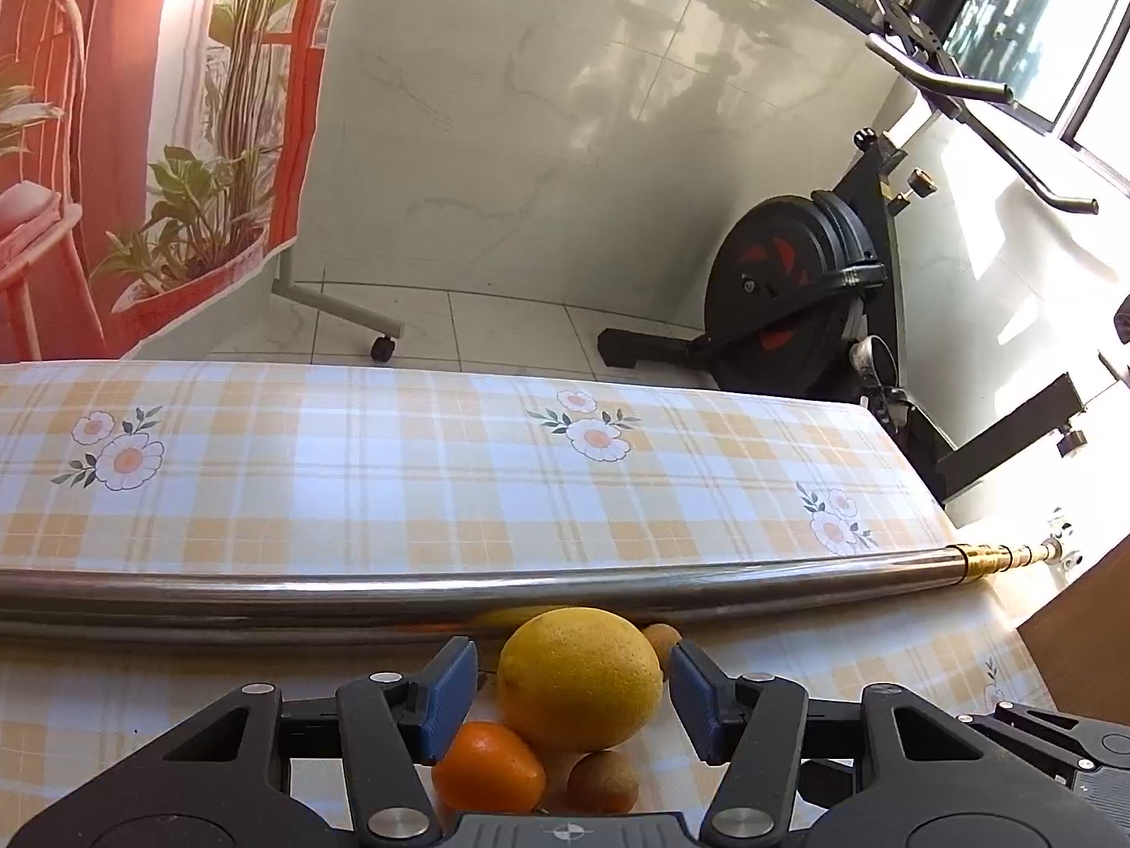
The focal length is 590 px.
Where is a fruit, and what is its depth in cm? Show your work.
Position in the image: (579, 674)
Endpoints: (572, 750), (587, 608)
Size in pixels = √((587 − 572)² + (750 − 608)²) = 143 px
Actual size ≈ 5.1 cm
Distance = focal length × actual size / size in pixels = 590 × 5.1 / 143 = 21.0 cm
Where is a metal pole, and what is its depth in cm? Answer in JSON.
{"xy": [366, 599], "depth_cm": 20.6}
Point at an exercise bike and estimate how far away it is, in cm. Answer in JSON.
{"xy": [804, 292], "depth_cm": 98.9}
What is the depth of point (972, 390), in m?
0.96
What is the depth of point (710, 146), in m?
1.14
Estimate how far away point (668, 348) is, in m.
1.33
